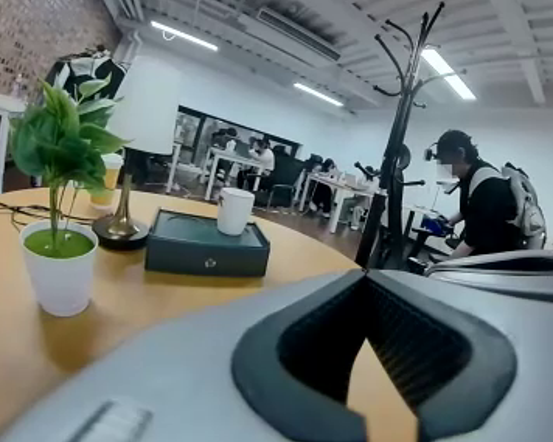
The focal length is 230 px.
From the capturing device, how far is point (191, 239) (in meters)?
0.47

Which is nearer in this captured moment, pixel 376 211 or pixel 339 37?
pixel 376 211

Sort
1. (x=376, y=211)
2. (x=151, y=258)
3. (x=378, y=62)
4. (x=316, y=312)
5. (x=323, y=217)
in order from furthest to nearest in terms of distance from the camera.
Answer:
(x=323, y=217), (x=378, y=62), (x=376, y=211), (x=151, y=258), (x=316, y=312)

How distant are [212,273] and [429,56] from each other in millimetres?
2449

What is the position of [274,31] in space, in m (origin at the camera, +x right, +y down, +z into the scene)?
(-0.202, -2.477, 2.579)

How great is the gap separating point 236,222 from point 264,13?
3.11 m

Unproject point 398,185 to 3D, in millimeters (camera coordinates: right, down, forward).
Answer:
(542, -145, 959)

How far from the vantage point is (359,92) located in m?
3.85

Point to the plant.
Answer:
[61,227]

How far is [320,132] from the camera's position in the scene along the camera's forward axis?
15.851 ft

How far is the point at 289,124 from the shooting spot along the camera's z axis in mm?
4888

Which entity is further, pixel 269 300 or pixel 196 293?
pixel 196 293

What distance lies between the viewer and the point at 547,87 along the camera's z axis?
1.40 m

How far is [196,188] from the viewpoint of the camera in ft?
13.18

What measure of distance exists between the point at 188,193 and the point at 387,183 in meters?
3.36

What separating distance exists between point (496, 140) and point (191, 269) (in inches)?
151.40

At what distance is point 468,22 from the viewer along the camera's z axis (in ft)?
4.21

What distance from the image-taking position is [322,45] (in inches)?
104.88
